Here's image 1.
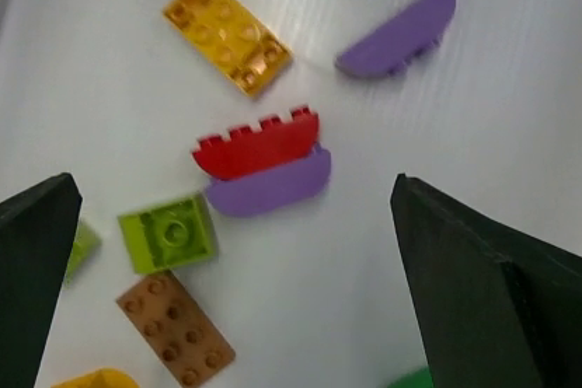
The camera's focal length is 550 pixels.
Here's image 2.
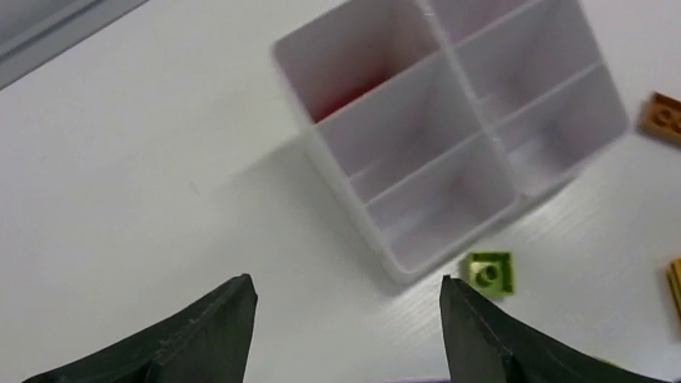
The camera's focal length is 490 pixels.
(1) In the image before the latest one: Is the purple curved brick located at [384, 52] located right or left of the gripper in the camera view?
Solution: right
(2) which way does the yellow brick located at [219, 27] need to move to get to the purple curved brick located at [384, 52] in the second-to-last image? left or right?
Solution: right
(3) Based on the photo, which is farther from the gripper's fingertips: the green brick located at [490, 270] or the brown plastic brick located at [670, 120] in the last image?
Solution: the brown plastic brick
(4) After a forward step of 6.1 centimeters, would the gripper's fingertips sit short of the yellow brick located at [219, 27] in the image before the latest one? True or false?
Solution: true
